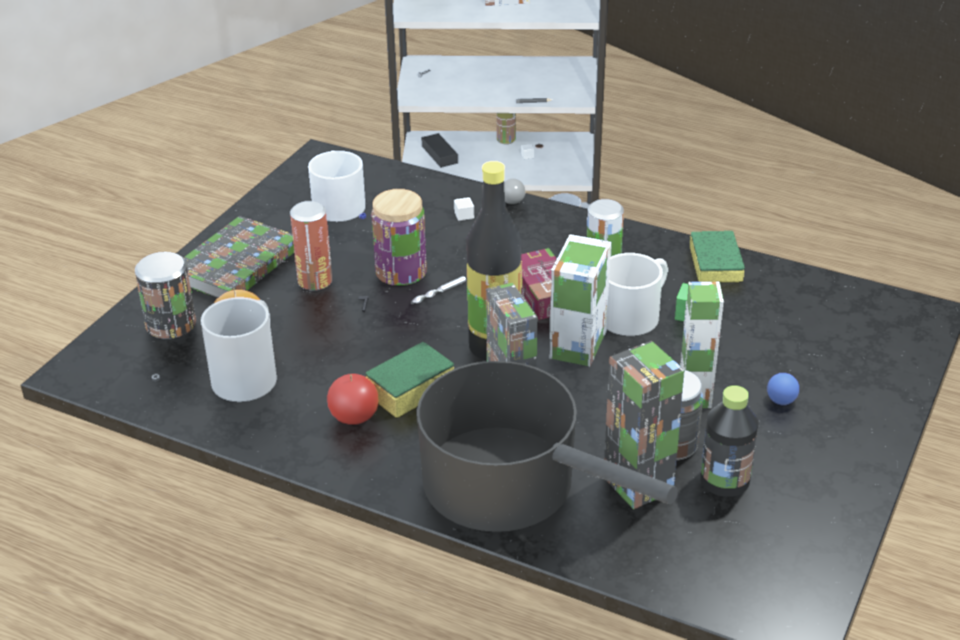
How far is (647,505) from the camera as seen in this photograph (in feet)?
5.896

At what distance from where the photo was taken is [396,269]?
216.0 cm

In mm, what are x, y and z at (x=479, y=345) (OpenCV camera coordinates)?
(-1, 37, 2026)

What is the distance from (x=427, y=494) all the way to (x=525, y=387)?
7.60 inches

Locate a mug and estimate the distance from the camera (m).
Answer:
[637, 301], 2.042 m

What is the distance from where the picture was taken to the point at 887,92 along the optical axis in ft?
13.485

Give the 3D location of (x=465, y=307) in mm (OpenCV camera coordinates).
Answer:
(-22, -19, 2139)

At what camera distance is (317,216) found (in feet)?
6.898

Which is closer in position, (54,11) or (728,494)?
(728,494)

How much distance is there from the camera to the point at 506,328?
1841mm

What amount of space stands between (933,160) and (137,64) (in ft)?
8.244

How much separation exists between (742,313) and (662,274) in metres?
0.133

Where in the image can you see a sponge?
[407,377]

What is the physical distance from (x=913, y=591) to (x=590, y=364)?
1.233 meters

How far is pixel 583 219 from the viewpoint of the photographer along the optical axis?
7.643 feet

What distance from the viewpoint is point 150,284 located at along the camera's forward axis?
202.2 centimetres

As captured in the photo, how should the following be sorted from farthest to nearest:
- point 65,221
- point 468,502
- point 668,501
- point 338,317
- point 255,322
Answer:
point 65,221 > point 338,317 > point 255,322 > point 468,502 > point 668,501

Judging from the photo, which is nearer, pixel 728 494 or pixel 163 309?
pixel 728 494

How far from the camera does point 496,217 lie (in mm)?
1911
